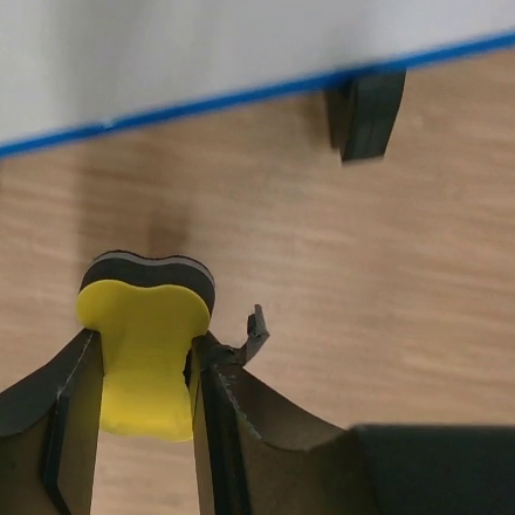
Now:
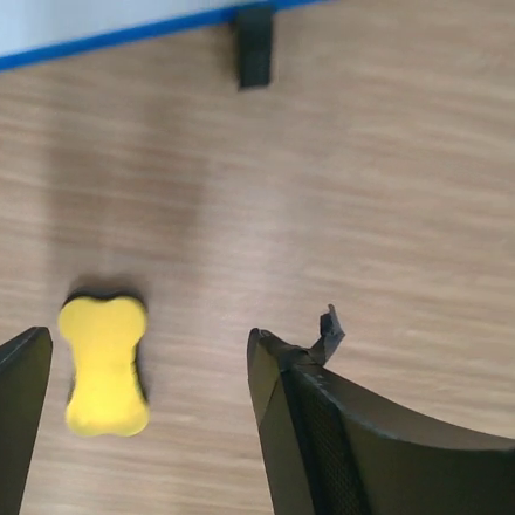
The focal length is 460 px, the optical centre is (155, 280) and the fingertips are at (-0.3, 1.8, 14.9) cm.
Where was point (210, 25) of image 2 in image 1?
[313, 90]
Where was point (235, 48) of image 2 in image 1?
[344, 115]
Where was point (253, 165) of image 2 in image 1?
[342, 240]
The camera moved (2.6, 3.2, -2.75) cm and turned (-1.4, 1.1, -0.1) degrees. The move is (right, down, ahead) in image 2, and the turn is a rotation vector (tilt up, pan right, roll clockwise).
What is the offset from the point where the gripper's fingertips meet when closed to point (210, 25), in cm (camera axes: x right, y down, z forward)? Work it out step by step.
In image 1: (313, 90)
Lens distortion: small
Without the rotation = (313, 90) rotated by (1.4, -1.1, 0.1) degrees = (305, 78)
Disparity in x = 305 − 210 = 95 px
Pixels from centre = 305 − 155 = 150 px
Depth = (focal length × move right − pixels from centre × move ahead) ÷ disparity = (460 × 2.6 − 150 × (-2.75)) ÷ 95 = (1196 − (-412.5)) ÷ 95 = 1608.5 ÷ 95 = 16.9 cm
Right of the camera = (x − centre x) × depth ÷ focal length = (210 − 155) × 16.9 ÷ 460 = 2.0 cm
Down from the camera = (y − centre y) × depth ÷ focal length = (25 − 280) × 16.9 ÷ 460 = -9.4 cm
From the fingertips = (right, down, depth) − fingertips = (2.0, -9.4, 16.9) − (-0.3, 1.8, 14.9) = (2.3, -11.2, 2.0) cm
Between the fingers? no
